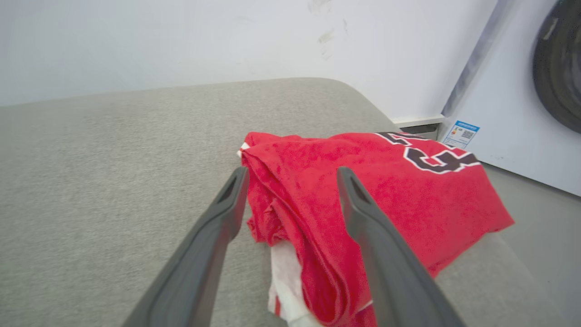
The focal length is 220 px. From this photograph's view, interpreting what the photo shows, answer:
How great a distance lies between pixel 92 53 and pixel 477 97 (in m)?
0.99

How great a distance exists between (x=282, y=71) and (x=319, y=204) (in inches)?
20.45

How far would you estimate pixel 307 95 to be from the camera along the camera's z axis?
35.5 cm

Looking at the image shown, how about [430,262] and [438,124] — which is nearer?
[430,262]

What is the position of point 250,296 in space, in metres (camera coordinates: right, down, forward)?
(-0.025, 0.089, 0.145)

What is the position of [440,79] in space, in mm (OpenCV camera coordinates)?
(502, -273, 722)

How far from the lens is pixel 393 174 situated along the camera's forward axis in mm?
181

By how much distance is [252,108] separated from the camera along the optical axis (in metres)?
0.31

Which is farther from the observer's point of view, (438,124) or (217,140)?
(438,124)

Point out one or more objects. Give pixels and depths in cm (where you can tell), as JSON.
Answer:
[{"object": "garment", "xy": [365, 180]}, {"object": "white appliance", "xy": [522, 136], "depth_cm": 61.2}]

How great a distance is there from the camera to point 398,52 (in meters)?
0.63

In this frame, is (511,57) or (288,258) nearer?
(288,258)

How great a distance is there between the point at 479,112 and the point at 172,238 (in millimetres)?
833

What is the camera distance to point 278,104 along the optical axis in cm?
32.2

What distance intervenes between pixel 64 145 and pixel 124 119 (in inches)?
2.68

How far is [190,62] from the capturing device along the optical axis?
52.9 centimetres

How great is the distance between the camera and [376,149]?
0.21 m

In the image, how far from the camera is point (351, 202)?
0.09 m
